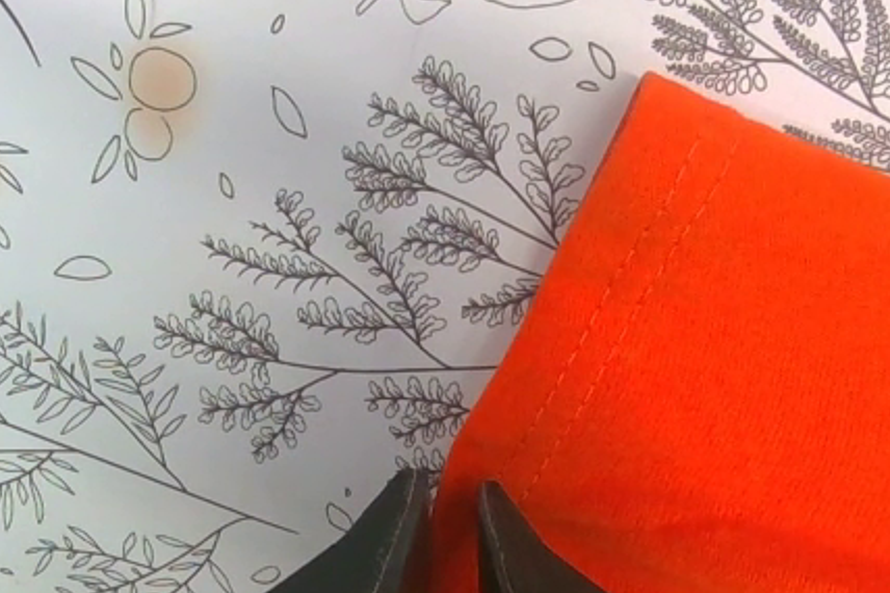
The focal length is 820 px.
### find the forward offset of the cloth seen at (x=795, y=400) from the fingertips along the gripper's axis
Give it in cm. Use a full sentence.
The axial distance from the jaws to the cloth seen at (x=795, y=400) is 0.8 cm.

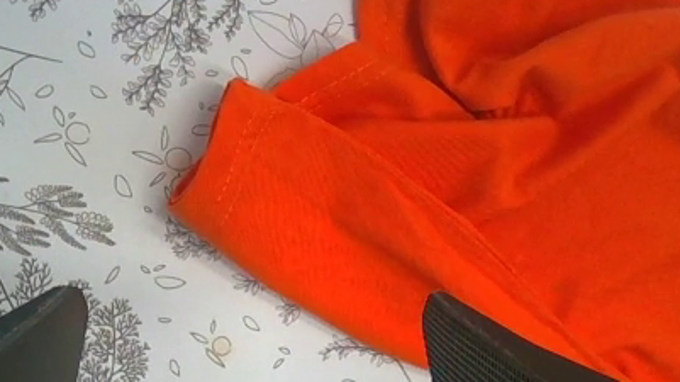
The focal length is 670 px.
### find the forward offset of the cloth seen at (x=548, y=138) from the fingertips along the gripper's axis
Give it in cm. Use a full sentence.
The axial distance from the jaws to the cloth seen at (x=548, y=138) is 12.5 cm.

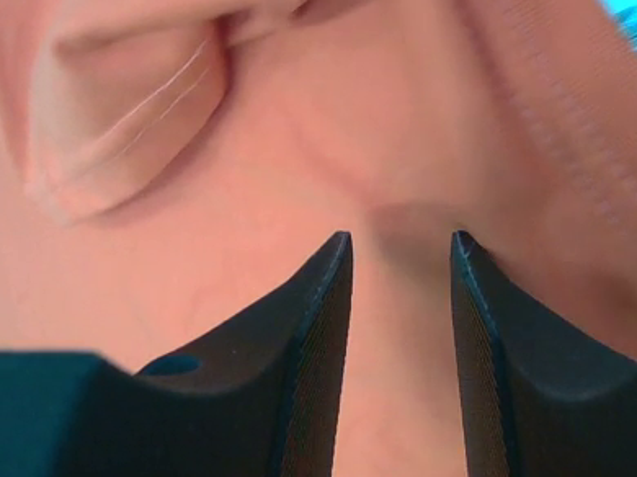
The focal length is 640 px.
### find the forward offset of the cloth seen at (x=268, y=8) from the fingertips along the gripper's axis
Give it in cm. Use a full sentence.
The axial distance from the jaws to the cloth seen at (x=268, y=8) is 3.9 cm.

